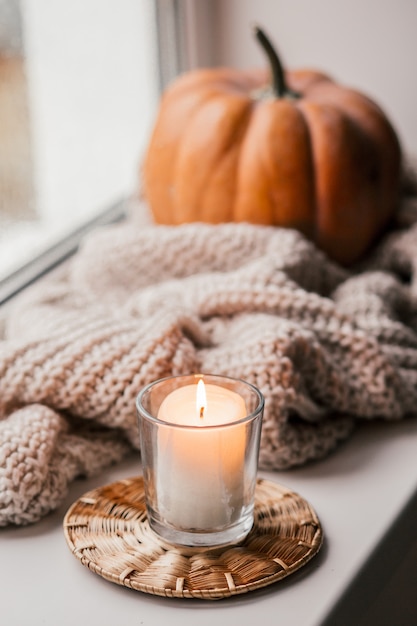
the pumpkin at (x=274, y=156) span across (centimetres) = 18.9
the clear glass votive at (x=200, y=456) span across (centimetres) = 6.3
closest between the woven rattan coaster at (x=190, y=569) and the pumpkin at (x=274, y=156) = woven rattan coaster
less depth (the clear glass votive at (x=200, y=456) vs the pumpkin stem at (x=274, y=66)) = clear glass votive
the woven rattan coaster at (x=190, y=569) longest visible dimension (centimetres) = 13.8
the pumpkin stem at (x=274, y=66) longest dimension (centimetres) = 5.7
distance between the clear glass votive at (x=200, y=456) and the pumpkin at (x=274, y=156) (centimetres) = 30.5
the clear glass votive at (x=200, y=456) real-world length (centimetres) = 9.3
